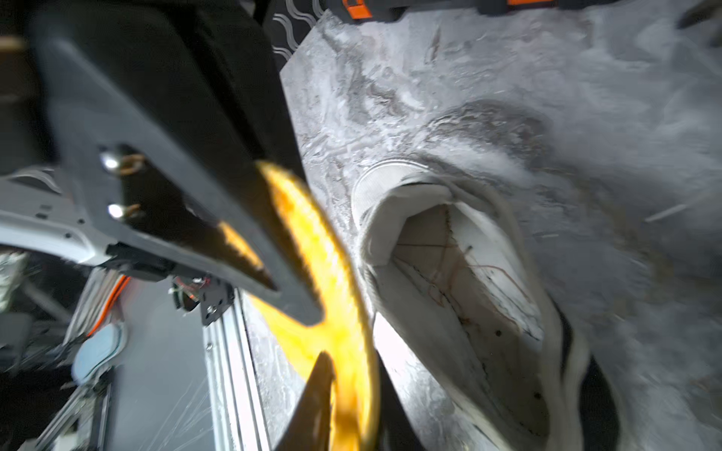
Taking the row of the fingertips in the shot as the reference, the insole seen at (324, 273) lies above it.
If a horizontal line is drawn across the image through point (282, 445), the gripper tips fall above it.
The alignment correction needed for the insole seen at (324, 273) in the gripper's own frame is 0.8 cm to the left and 4.3 cm up.
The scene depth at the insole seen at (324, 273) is 7.2 cm.
